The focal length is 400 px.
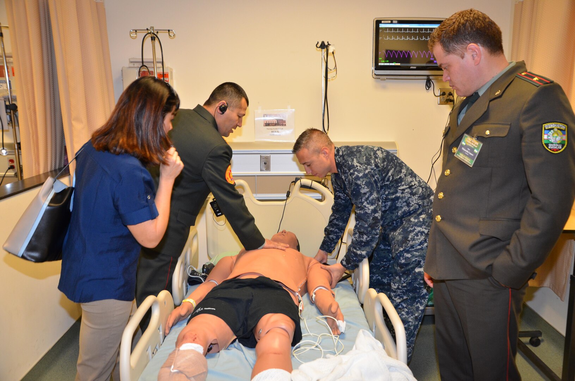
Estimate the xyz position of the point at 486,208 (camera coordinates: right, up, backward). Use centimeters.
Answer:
(77, -7, -156)

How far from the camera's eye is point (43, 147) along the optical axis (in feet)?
9.99

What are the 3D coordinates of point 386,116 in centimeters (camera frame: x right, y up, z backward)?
(94, 70, -380)

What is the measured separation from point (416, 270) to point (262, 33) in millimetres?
2497

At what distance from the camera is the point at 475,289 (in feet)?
5.40

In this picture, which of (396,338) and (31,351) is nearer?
(396,338)

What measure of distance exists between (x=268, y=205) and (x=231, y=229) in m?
0.36

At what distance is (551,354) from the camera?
2.77 m

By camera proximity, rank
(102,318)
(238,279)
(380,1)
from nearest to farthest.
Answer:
1. (102,318)
2. (238,279)
3. (380,1)

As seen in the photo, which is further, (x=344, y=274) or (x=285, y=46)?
(x=285, y=46)

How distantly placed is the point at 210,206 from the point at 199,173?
2.48 feet

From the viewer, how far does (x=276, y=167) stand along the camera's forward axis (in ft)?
12.3

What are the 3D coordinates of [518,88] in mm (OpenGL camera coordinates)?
(868, 383, -1504)

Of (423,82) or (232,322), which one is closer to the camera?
(232,322)

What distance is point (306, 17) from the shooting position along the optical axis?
3.64 m

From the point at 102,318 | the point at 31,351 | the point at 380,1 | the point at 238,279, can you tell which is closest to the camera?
the point at 102,318

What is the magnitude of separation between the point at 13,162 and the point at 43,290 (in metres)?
1.28

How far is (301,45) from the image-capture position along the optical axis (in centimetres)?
368

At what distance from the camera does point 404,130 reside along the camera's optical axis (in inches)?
151

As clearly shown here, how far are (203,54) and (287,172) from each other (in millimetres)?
1325

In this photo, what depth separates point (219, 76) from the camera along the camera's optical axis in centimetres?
371

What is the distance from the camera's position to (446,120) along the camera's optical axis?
12.6 feet

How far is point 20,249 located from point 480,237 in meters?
1.78
